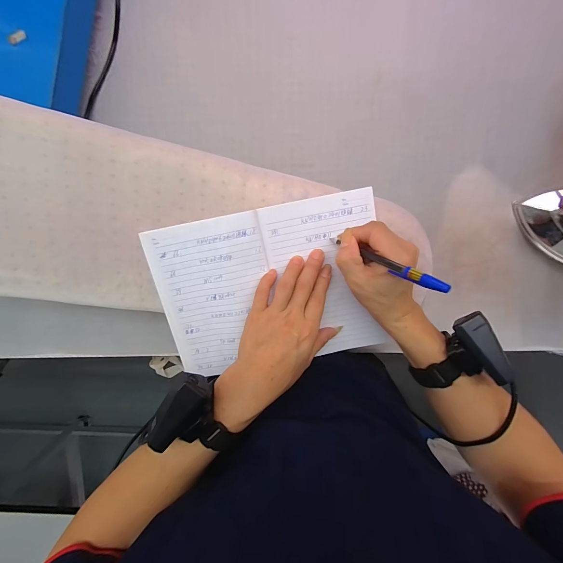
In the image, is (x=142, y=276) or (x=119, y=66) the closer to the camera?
(x=142, y=276)

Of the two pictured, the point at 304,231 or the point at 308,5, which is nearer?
the point at 304,231

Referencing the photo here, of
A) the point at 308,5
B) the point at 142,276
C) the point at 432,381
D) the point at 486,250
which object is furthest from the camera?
the point at 486,250

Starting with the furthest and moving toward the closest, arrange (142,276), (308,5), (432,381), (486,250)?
1. (486,250)
2. (308,5)
3. (142,276)
4. (432,381)

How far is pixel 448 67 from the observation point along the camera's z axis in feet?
1.570

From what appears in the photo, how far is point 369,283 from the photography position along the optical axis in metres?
0.300

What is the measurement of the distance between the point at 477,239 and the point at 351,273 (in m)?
0.374

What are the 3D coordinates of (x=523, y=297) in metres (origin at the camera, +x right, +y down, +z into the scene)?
(0.471, 0.031, 0.547)

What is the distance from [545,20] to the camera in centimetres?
46.4

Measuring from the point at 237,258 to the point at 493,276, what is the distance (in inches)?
19.61

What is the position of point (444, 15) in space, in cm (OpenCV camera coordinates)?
(27.0, -44.0, 46.5)

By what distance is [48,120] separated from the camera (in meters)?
0.326

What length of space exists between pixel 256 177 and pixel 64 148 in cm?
22.7

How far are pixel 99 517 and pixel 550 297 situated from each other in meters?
0.782

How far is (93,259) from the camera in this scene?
1.153 ft

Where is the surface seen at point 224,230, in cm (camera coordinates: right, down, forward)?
(-6.7, -6.1, 33.1)

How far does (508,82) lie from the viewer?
0.486 m

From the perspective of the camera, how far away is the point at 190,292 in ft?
1.187

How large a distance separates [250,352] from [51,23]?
1.766 feet

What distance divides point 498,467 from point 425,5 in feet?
2.210

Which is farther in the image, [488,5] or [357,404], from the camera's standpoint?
[488,5]

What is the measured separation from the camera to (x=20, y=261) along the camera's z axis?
1.158 feet

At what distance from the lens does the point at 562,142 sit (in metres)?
0.503
